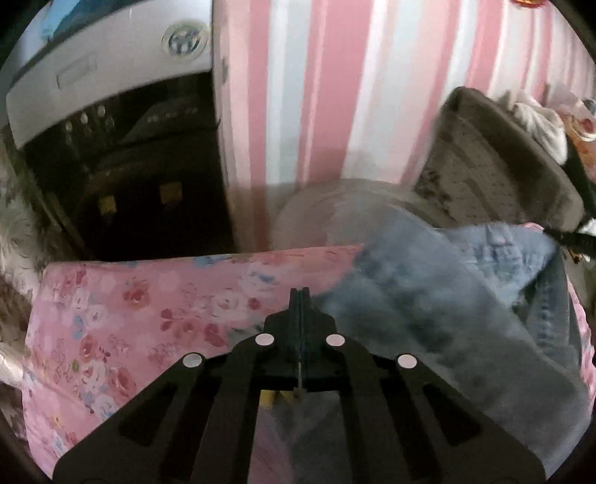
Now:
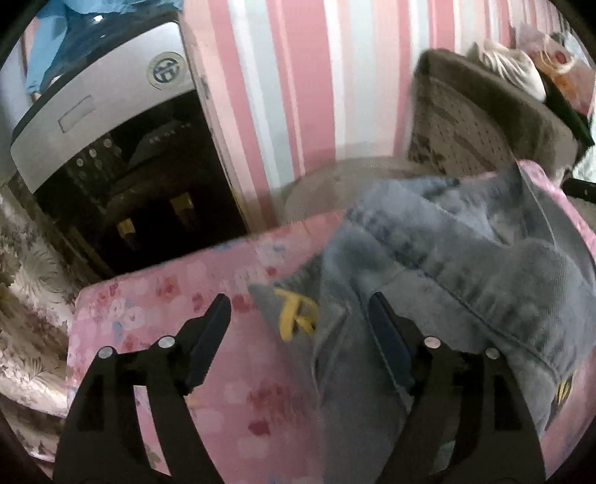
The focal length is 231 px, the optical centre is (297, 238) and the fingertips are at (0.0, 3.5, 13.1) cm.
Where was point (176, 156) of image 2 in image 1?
[174, 141]
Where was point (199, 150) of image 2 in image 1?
[201, 139]
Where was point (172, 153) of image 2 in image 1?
[170, 137]
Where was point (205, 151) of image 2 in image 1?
[206, 141]
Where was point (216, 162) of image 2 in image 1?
[217, 153]
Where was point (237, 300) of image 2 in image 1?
[211, 330]
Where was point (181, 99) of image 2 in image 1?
[193, 79]
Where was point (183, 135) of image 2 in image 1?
[186, 121]
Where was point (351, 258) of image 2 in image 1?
[356, 321]
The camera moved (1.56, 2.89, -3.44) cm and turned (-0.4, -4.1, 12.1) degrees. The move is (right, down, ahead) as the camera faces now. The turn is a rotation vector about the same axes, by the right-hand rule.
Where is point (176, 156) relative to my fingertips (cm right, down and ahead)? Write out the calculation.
Same point in image 1: (174, 141)
Lens distortion: too large to triangulate
Estimated depth ~ 27.6 cm
Right of the camera ~ -17.0 cm
Down from the camera ~ -11.5 cm
From the fingertips = (right, down, depth) - fingertips = (-17.0, -11.5, 27.6) - (0.0, 3.5, 13.1) = (-17.0, -15.0, 14.5) cm
Would closing now pinch that exact spot? no
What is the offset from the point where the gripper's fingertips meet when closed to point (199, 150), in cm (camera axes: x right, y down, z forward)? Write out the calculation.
Same point in image 1: (201, 139)
Lens distortion: too large to triangulate
Estimated depth ~ 28.4 cm
Right of the camera ~ -13.6 cm
Down from the camera ~ -12.2 cm
From the fingertips = (right, down, depth) - fingertips = (-13.6, -12.2, 28.4) - (0.0, 3.5, 13.1) = (-13.6, -15.7, 15.3) cm
Would closing now pinch that exact spot? no
